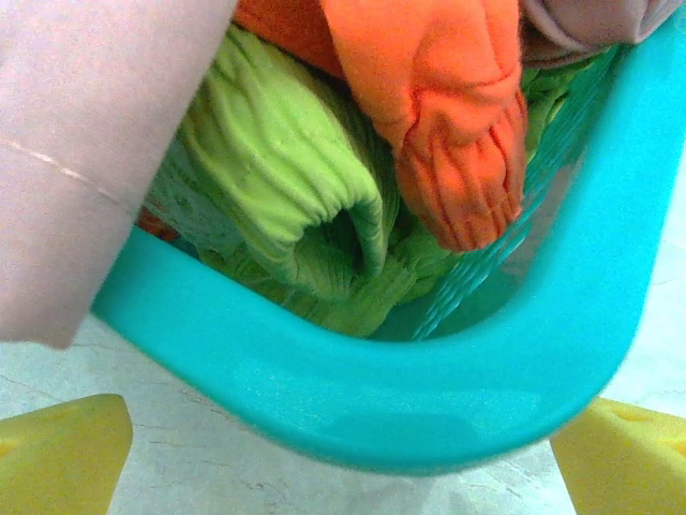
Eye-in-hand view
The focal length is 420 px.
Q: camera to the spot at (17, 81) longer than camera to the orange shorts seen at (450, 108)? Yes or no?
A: No.
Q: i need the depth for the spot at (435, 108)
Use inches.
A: It's 2.9 inches away.
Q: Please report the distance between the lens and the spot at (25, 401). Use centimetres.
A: Roughly 15.0 centimetres from the viewpoint.
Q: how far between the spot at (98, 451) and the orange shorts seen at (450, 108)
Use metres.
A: I'd say 0.094 metres.
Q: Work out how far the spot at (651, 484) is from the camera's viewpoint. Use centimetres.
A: Estimated at 6.6 centimetres.
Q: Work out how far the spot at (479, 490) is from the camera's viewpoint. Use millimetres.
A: Approximately 131 millimetres.
